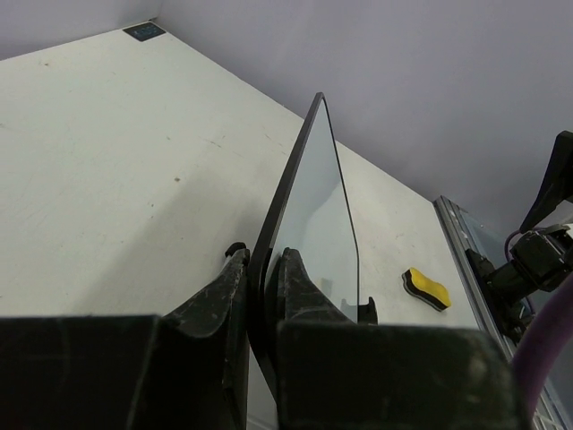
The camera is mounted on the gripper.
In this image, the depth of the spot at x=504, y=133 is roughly 74.0 cm.
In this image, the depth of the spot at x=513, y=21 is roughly 62.4 cm.
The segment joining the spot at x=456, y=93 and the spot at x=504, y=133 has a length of 14.4 cm.
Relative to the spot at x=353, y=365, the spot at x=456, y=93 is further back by 67.7 cm.
